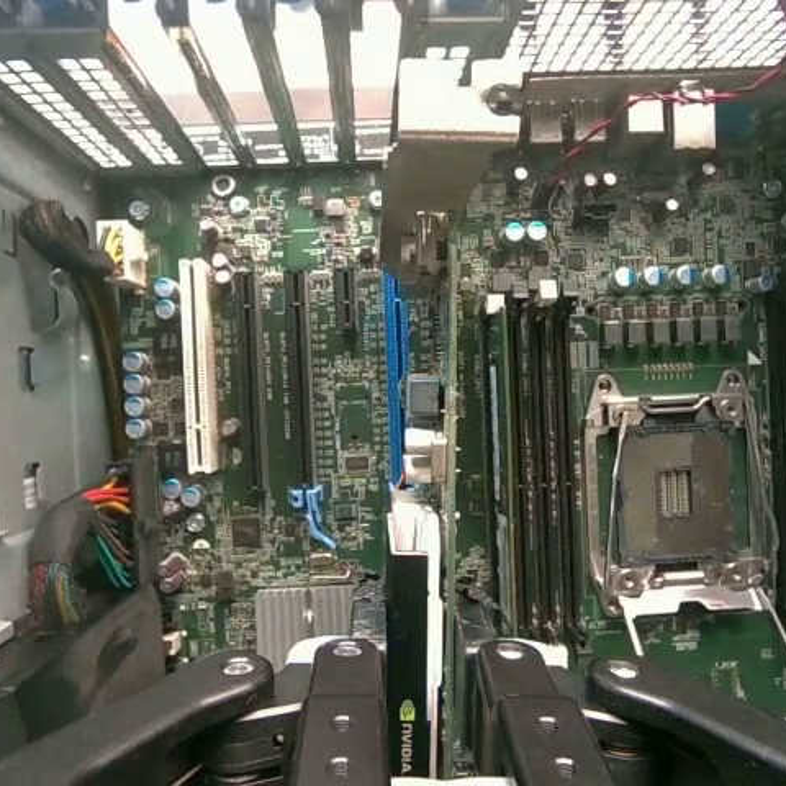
[INFO] the uncovered processor socket depth (from camera): 27.4 cm
[INFO] the uncovered processor socket width, estimated: 7.6 cm
